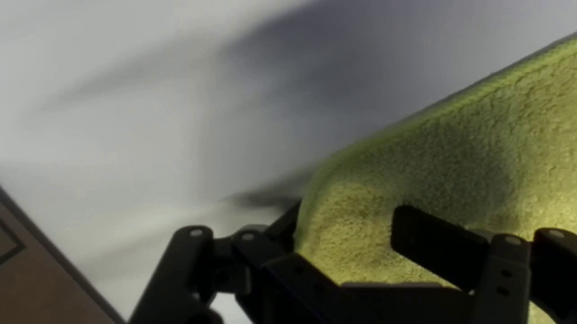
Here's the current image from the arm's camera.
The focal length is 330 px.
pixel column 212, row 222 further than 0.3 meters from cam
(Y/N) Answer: N.
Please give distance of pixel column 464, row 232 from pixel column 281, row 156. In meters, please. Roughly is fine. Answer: 0.08
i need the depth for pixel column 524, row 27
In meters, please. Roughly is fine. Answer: 0.12
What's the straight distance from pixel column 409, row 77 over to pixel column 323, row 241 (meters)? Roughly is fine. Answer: 0.08
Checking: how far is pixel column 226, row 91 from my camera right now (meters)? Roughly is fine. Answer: 0.14
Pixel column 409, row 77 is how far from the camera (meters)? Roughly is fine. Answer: 0.13
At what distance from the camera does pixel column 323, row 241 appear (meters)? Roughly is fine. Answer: 0.14
